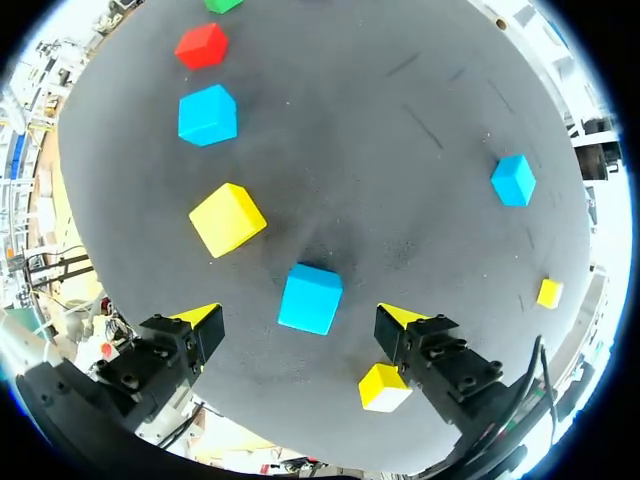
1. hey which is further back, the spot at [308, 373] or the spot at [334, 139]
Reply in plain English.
The spot at [308, 373] is the more distant one.
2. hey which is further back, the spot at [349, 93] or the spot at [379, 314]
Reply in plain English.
The spot at [349, 93] is the more distant one.
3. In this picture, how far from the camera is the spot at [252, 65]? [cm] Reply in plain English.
It's about 12.3 cm away.
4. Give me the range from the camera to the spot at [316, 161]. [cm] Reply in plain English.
The camera is 13.0 cm from the spot at [316, 161].
